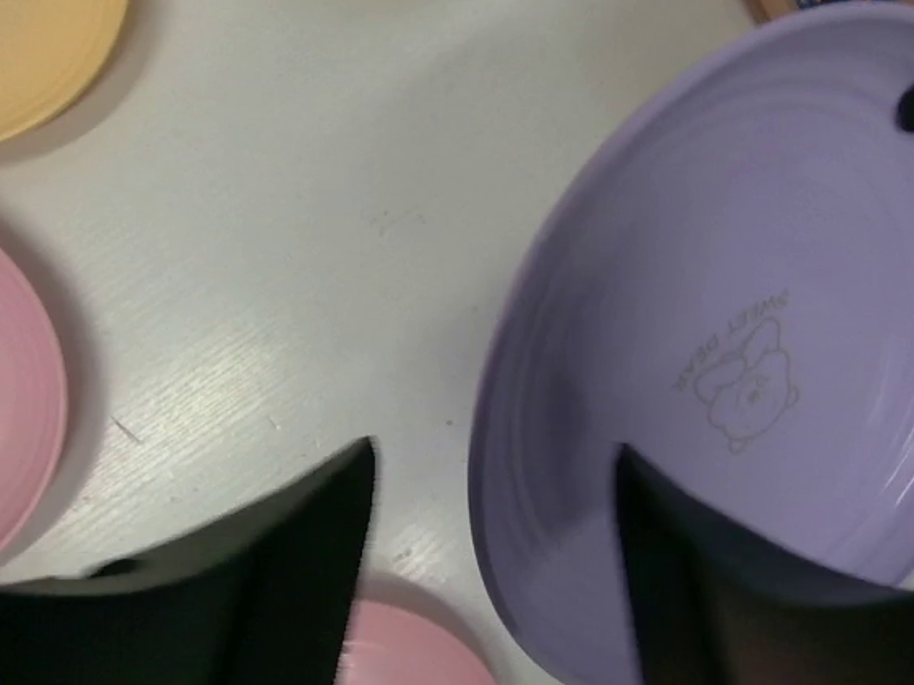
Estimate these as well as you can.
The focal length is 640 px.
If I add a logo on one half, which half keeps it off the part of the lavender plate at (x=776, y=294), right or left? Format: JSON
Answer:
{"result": "left"}
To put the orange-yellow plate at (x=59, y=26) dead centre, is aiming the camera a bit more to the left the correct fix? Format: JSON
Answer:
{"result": "yes"}
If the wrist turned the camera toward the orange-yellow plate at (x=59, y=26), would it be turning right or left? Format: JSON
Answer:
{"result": "left"}
